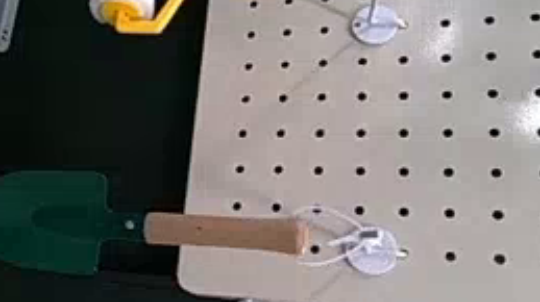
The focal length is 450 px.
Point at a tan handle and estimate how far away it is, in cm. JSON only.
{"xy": [280, 236], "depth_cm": 23.1}
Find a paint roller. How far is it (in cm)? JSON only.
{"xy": [132, 9], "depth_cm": 29.2}
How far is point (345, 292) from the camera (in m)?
0.303
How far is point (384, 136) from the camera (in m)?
0.321
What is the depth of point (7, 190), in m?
0.277
